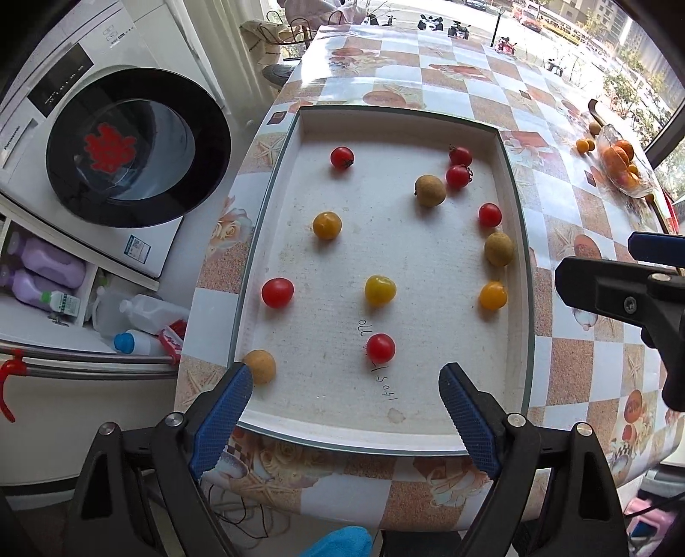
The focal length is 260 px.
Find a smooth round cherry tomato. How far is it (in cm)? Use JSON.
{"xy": [277, 291], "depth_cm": 18.8}
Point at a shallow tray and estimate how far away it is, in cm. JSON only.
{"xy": [326, 397], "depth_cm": 18.3}
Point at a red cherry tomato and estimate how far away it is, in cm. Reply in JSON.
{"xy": [341, 155], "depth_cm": 21.7}
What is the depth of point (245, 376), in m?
0.100
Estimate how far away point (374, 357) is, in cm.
17.6
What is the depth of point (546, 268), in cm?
19.8
